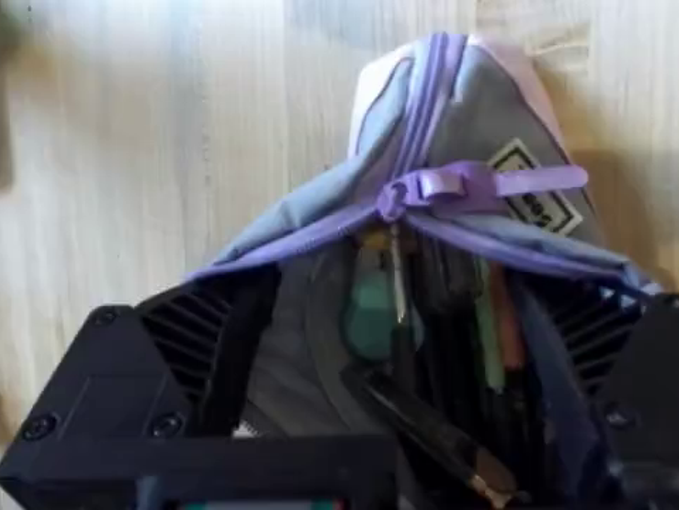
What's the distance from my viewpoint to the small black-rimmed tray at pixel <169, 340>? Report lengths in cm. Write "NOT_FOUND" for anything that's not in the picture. NOT_FOUND
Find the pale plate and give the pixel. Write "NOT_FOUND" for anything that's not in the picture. NOT_FOUND
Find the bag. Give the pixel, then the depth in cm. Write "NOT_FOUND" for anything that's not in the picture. <447, 213>, 17.5 cm
